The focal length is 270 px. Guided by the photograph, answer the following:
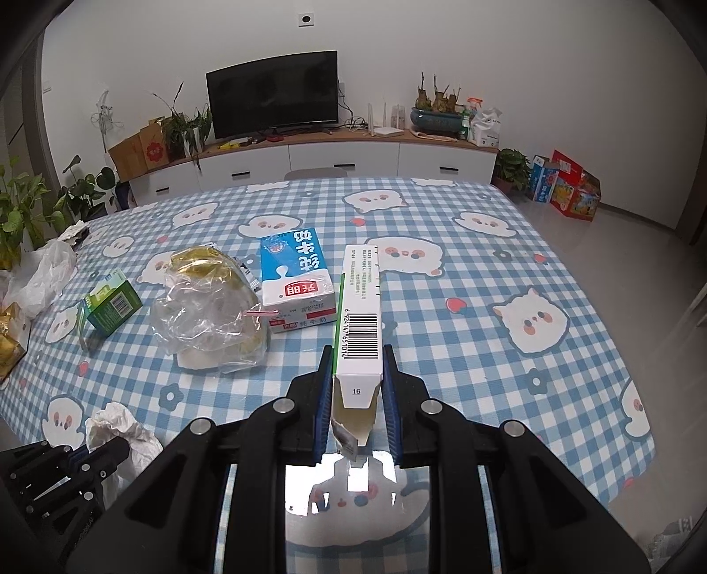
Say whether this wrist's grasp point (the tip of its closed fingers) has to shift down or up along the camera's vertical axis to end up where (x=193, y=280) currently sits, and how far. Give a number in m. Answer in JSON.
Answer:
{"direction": "up", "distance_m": 0.043}

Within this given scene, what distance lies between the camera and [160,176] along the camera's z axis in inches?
47.53

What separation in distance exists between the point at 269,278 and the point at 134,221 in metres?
0.488

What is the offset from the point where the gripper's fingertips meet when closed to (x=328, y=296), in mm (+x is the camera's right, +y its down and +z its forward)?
(-29, -28, 108)

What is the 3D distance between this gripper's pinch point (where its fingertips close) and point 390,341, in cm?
12.1

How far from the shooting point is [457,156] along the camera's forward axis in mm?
1298

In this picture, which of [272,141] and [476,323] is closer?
[476,323]

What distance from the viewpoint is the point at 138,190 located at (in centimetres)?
123.6

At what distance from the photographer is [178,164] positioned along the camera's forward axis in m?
1.185

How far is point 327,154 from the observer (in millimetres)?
1271

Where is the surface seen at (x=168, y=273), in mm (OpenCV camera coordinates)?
(-162, -12, 187)

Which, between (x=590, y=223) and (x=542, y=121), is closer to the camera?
(x=542, y=121)

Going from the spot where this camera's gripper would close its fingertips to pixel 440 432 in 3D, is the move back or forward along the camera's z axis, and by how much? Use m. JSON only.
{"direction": "back", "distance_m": 0.066}

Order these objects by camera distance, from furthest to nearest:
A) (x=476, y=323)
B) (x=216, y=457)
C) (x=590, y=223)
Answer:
(x=590, y=223) → (x=476, y=323) → (x=216, y=457)

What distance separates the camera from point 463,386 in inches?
8.31

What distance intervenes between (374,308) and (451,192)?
0.442 m

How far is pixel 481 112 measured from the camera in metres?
1.162

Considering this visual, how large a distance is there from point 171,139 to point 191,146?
14.9cm

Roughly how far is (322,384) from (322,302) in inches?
6.10

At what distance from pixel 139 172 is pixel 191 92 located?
0.573 metres

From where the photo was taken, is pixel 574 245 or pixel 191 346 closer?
pixel 191 346

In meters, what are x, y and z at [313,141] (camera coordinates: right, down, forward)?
(-0.240, -0.734, 1.219)

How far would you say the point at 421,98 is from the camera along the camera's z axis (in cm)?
121.0

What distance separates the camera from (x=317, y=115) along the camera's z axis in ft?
4.086

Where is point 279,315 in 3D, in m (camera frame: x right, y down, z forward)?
(-0.072, 0.025, 0.234)

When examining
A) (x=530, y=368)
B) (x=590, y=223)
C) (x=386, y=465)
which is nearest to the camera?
(x=386, y=465)

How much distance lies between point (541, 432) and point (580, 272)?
54.13 inches
